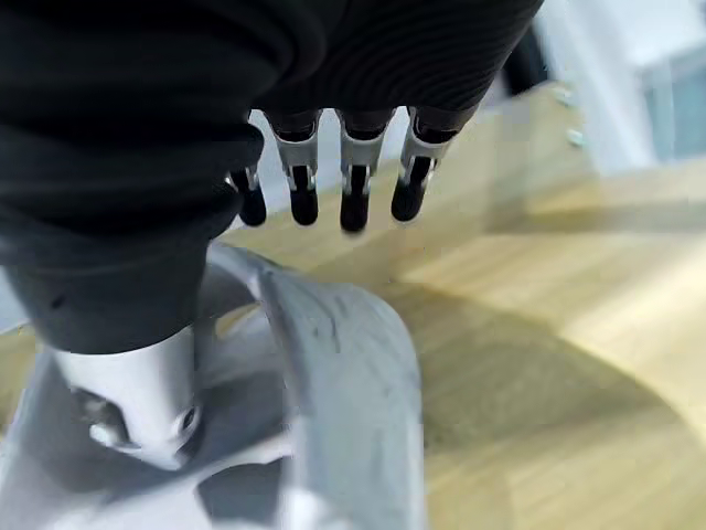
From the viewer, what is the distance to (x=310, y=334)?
4.46 inches

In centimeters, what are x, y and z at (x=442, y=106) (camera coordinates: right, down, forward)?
(2.6, -4.3, 8.5)

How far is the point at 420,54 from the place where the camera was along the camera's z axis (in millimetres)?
65

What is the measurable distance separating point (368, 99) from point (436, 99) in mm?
16

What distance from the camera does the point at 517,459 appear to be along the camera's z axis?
0.400 ft

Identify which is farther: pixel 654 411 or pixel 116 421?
pixel 654 411

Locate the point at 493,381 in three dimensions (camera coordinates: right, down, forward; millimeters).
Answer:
(68, 43, 151)

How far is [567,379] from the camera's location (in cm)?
14.0

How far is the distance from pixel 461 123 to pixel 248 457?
0.14 m

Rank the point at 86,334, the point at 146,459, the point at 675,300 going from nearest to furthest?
the point at 86,334, the point at 146,459, the point at 675,300

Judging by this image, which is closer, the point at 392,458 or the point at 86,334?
the point at 86,334

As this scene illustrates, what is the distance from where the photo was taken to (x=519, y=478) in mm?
117

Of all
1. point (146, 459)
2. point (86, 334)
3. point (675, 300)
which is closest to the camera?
point (86, 334)

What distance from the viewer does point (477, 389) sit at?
0.15 metres

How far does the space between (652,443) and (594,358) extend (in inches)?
1.51

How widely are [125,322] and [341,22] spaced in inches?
2.50

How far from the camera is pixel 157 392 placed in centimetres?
8.2

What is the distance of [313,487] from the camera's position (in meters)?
0.09

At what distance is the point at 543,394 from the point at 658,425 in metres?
0.03

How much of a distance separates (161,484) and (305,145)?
0.13m

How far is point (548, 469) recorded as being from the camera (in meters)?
0.12

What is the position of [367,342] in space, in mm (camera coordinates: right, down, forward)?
(12, 23, 134)
